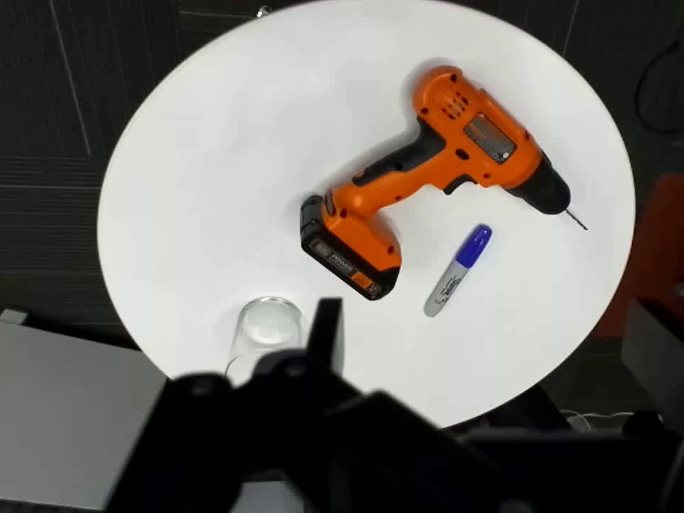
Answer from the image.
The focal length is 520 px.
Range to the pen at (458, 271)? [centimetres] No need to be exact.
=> 58
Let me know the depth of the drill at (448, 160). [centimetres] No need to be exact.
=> 47
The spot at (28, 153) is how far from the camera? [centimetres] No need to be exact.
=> 129
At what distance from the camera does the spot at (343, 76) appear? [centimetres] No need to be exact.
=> 47
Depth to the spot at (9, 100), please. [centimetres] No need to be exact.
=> 122
